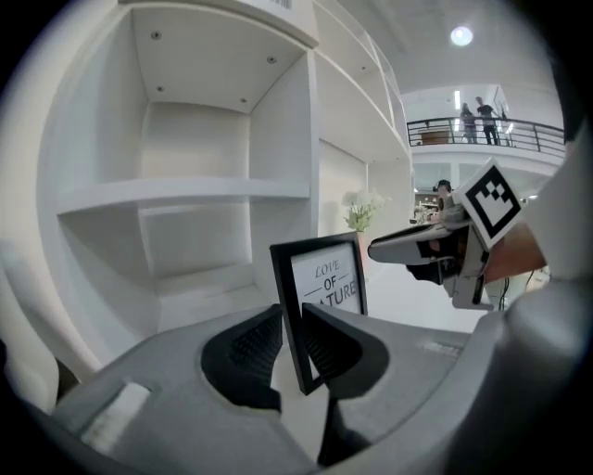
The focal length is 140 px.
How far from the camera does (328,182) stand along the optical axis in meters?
0.536

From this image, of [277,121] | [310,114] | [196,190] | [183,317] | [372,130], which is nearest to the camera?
[196,190]

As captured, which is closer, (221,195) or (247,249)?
(221,195)

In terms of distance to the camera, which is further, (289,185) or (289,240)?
(289,240)

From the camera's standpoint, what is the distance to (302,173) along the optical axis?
0.587 ft

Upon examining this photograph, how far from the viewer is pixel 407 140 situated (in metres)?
0.490

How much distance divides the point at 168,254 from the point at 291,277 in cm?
34.8

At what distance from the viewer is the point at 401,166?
560 millimetres

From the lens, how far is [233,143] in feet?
0.973

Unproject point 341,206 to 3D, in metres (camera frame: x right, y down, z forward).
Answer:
(0.227, -0.144, 0.614)

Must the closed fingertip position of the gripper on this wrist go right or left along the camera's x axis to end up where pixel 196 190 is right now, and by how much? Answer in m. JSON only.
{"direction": "left", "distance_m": 0.091}

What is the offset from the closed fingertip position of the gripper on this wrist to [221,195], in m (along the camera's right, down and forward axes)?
(-0.074, -0.094, 0.012)

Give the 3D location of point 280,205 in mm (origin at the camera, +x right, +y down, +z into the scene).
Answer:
(-20, -54, 232)

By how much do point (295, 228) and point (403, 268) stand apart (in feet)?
1.903

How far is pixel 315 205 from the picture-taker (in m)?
0.179

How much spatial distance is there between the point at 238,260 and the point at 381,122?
0.599m

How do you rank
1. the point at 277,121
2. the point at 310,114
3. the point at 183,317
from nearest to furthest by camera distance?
the point at 310,114 < the point at 277,121 < the point at 183,317

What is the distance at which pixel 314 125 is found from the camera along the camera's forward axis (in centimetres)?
15.5

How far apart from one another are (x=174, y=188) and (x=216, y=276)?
1.022 ft

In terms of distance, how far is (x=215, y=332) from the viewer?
0.063m

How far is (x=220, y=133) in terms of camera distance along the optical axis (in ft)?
0.891

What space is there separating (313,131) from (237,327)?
218 mm

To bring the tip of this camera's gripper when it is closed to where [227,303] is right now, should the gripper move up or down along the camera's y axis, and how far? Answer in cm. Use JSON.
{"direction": "down", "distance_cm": 12.0}

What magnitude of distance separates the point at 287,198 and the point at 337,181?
0.489 meters

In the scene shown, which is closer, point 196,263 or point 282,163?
point 282,163

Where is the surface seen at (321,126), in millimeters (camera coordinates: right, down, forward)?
(96, -365, 384)

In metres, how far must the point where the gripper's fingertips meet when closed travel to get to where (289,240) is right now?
0.125
